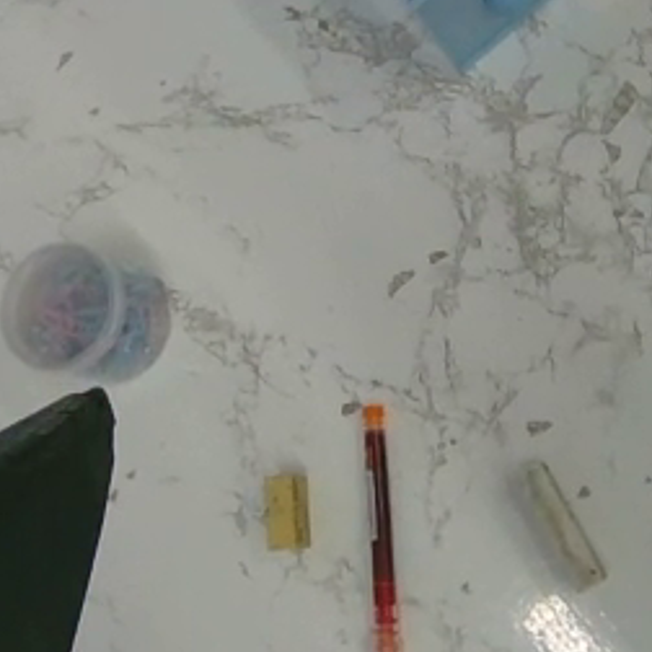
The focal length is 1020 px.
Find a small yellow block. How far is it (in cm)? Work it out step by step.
Pixel: (285, 492)
Edges: (285, 477), (289, 549)
Size in pixels = √((289 - 285)² + (549 - 477)²) = 72 px
Physical size ≈ 3.1 cm
Depth = focal length · physical size / size in pixels = 1020 · 3.1 / 72 = 43.9 cm
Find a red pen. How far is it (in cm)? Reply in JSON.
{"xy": [384, 588], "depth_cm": 43.3}
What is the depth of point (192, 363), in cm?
48.6
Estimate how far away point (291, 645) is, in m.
0.45
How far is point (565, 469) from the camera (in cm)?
43.3
